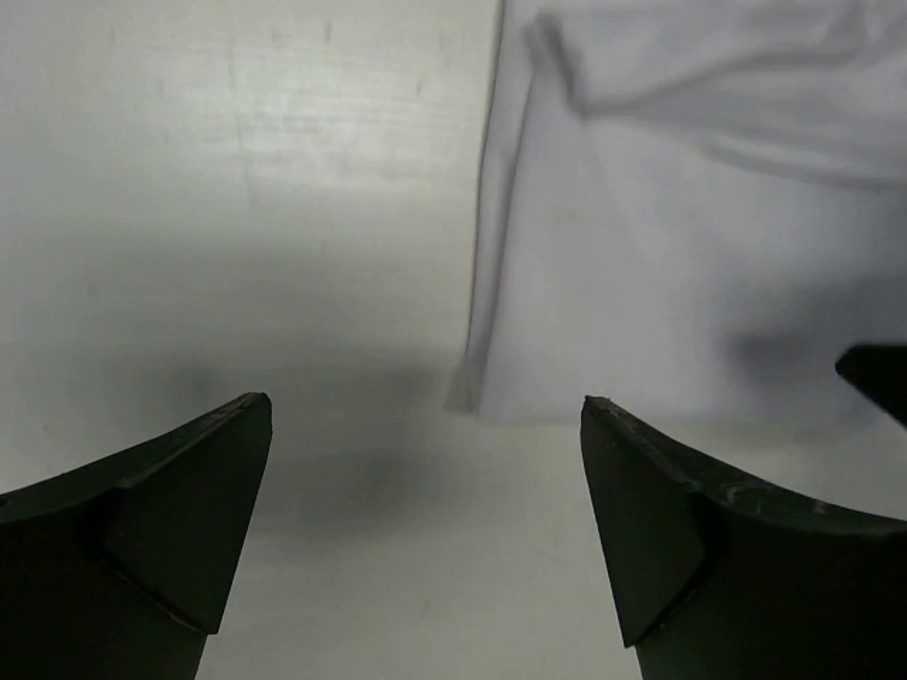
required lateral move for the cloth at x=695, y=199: right
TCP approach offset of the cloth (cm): 12.2
